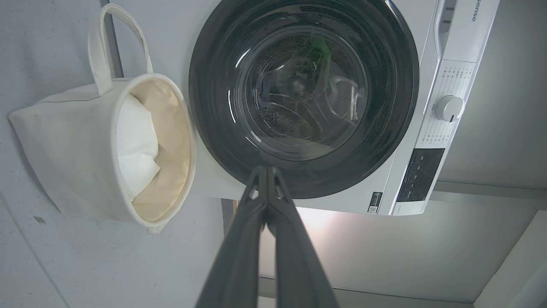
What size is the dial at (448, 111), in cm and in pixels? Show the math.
Actual size ≈ 5.1 cm
Edge pixels: (446, 121), (453, 95)
Size in the image = √((453 - 446)² + (121 - 95)²) = 27 px
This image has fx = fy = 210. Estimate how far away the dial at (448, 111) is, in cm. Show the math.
Depth = focal length · actual size / size in the image = 210 · 5.1 / 27 = 39.7 cm
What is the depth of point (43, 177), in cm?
34.4
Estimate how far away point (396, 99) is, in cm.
41.3
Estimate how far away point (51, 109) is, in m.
0.308
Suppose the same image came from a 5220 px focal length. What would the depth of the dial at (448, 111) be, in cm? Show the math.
Depth = focal length · actual size / size in the image = 5220 · 5.1 / 27 = 986.0 cm
